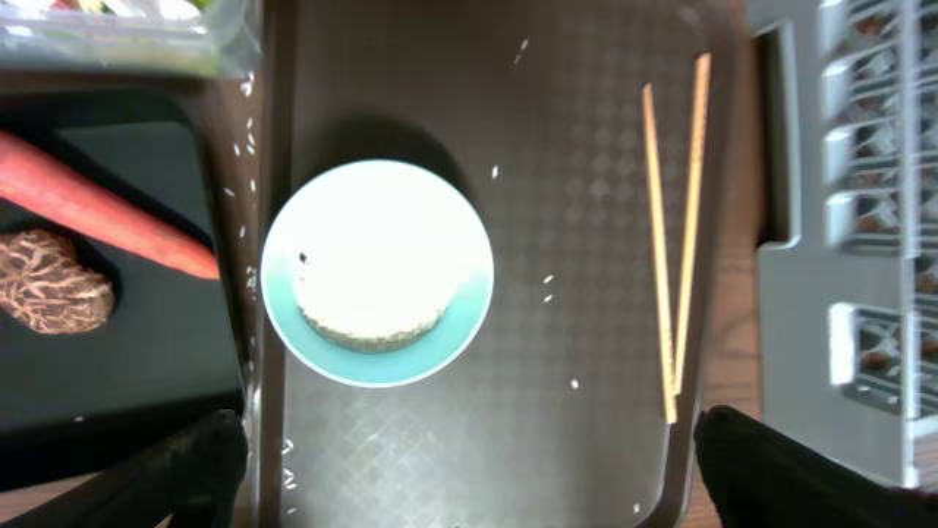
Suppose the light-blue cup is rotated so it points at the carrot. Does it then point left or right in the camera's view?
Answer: left
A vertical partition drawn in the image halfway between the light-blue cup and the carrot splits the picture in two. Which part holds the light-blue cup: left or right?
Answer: right
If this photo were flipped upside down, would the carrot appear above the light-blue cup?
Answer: no
